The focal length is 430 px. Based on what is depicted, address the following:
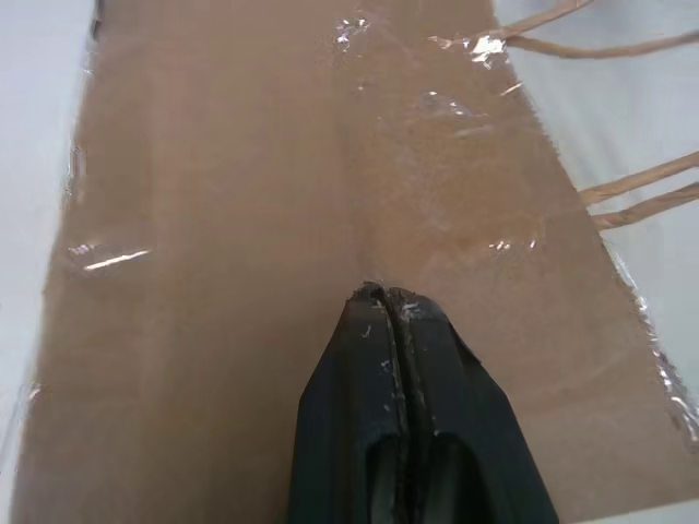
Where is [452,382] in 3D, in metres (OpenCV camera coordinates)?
(0.015, 0.017, 0.063)

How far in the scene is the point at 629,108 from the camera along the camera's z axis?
0.20m

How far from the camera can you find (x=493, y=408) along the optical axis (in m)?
0.06

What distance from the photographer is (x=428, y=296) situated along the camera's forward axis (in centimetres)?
10.9

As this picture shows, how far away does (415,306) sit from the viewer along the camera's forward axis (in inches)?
3.15

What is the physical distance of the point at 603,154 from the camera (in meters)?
0.18

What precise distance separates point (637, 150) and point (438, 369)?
0.17 meters

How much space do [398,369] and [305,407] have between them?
15 mm

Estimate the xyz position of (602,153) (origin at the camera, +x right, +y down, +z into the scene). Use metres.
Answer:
(0.104, -0.046, 0.177)

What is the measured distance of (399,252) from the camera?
11.4 centimetres

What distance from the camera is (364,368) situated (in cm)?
6.5

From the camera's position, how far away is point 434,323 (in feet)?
0.24

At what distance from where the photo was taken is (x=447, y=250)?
0.11 metres

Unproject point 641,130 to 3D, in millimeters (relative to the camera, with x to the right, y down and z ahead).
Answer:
(131, -61, 192)

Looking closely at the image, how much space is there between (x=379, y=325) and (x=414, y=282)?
3.8cm

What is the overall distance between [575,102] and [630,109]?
31mm
